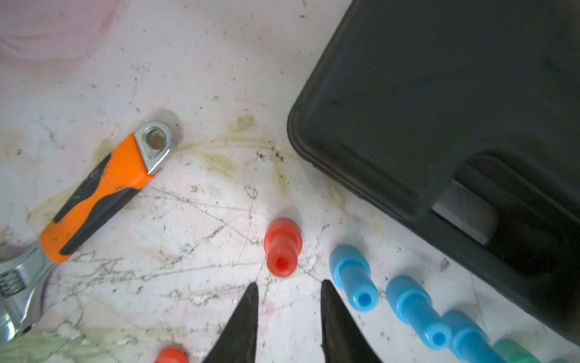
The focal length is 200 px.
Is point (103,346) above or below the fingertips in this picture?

Point (103,346) appears below the fingertips in the picture.

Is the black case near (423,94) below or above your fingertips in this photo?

In the photo, the black case near (423,94) is above the fingertips.

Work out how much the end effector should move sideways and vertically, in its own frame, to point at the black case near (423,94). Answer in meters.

The gripper should go 0.051 m right and 0.080 m up.

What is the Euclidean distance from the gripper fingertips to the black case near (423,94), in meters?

Close to 0.097 m.

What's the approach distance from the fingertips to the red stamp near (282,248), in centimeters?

Roughly 2.3 cm ahead of the tips.

